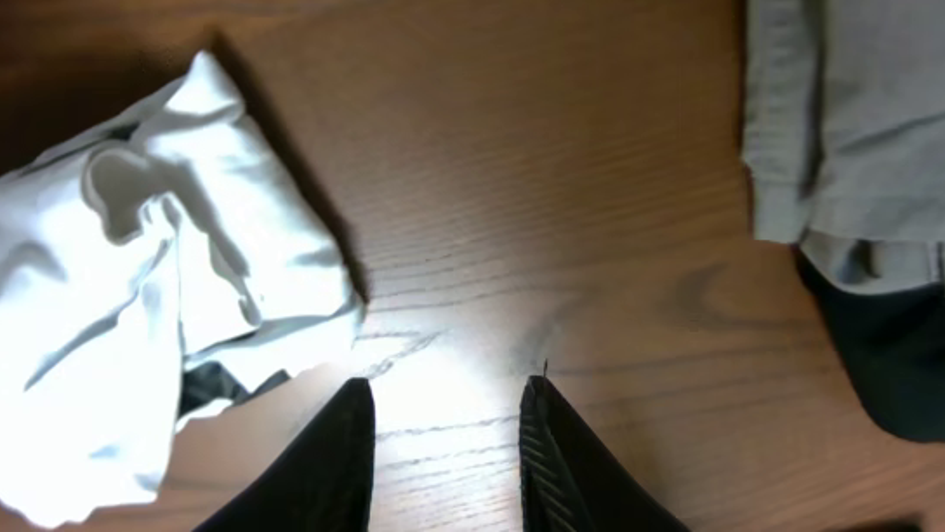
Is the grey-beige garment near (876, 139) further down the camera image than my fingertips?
no
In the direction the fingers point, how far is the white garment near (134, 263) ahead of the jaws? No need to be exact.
~145 millimeters
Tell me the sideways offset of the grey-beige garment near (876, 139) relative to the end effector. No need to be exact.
right by 192 millimeters
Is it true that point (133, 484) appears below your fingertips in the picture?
yes
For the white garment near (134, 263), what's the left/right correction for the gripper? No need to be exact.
left by 140 millimeters
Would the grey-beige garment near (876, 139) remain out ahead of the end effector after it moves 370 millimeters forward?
no
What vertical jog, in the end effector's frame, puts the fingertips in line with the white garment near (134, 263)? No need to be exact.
down by 51 millimeters
